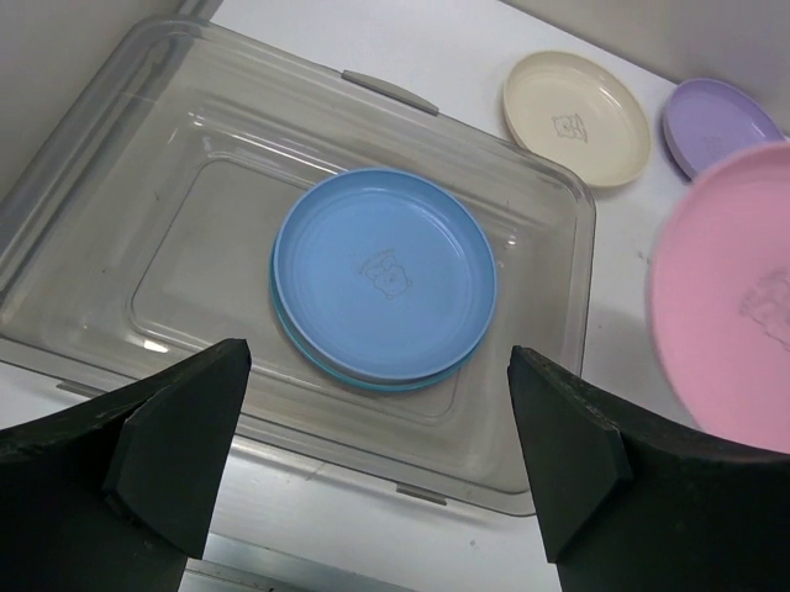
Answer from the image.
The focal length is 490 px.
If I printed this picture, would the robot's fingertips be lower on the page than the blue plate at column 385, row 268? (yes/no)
Yes
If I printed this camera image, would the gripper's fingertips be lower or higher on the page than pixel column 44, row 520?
Higher
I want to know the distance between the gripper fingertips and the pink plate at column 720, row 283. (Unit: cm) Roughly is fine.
24
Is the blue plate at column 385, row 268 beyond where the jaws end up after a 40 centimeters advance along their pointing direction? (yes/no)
No
